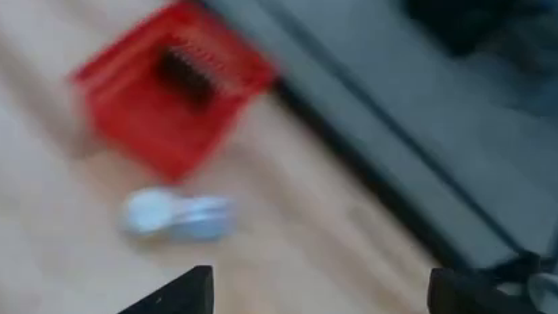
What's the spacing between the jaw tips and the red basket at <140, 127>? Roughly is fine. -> I'd put it at 10in.
